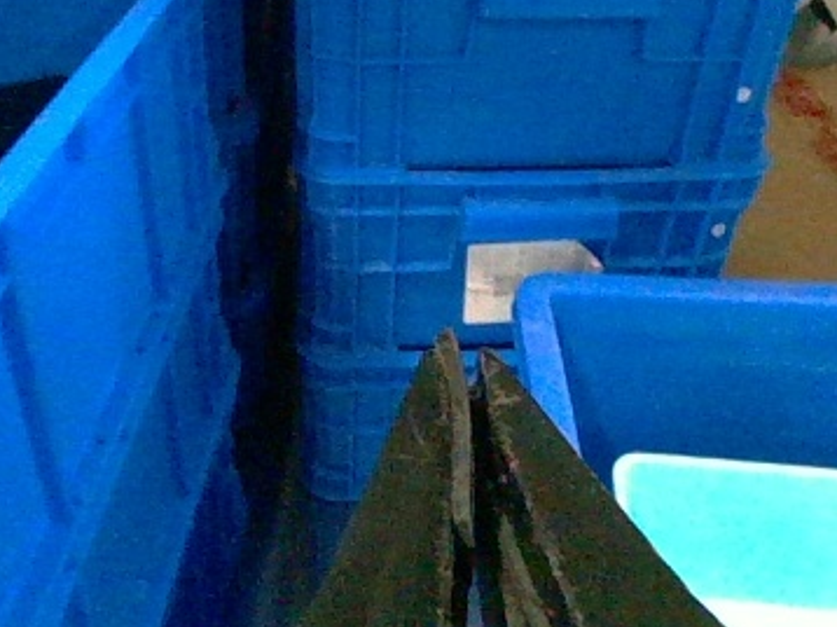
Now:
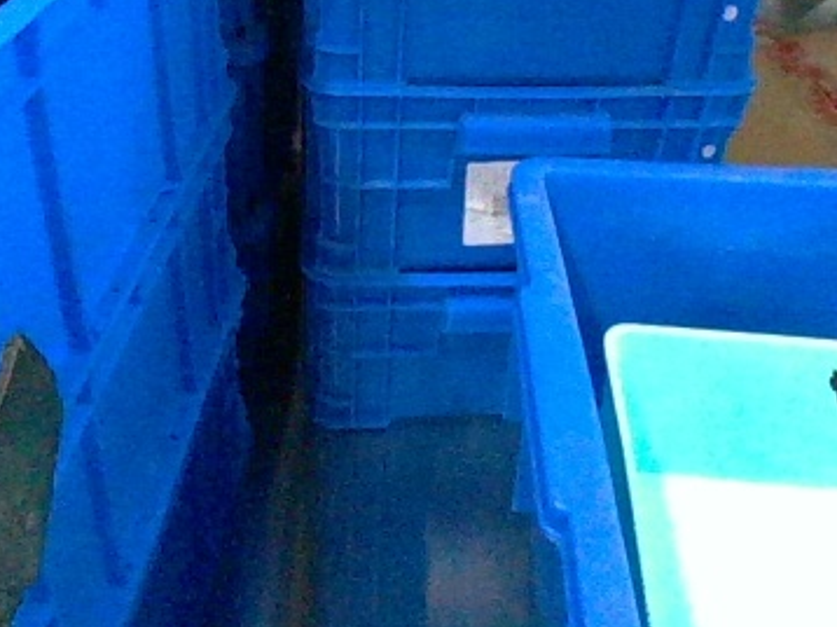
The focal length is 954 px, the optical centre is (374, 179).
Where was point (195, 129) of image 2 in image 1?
[184, 235]
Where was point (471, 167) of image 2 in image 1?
[472, 250]
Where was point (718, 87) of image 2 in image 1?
[730, 170]
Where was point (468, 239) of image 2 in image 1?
[469, 318]
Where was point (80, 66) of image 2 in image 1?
[57, 235]
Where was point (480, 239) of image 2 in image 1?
[481, 317]
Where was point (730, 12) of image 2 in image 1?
[743, 94]
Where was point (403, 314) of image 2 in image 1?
[401, 391]
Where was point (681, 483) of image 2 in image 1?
hidden
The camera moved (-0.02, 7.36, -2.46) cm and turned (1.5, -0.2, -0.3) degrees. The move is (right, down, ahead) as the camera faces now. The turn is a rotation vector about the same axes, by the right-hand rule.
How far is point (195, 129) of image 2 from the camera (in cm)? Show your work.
Match in image 1: (184, 235)
Lens distortion: small
With the camera's turn undone = (184, 235) rotated by (-1.5, 0.2, 0.3) degrees = (187, 259)
Disparity in y = 259 - 129 = 130 px
Pixels from centre = 259 - 179 = 80 px
Depth = (focal length × move down - pixels from centre × move ahead) / disparity = (954 × 7.36 - 80 × (-2.46)) / 130 = (7021.44 - (-196.8)) / 130 = 7218.24 / 130 = 55.5 cm
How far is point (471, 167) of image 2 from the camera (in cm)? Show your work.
Match in image 1: (472, 250)
Lens distortion: small
With the camera's turn undone = (472, 250) rotated by (-1.5, 0.2, 0.3) degrees = (475, 276)
Disparity in y = 276 - 167 = 109 px
Pixels from centre = 276 - 179 = 97 px
Depth = (focal length × move down - pixels from centre × move ahead) / disparity = (954 × 7.36 - 97 × (-2.46)) / 109 = (7021.44 - (-238.62)) / 109 = 7260.06 / 109 = 66.6 cm
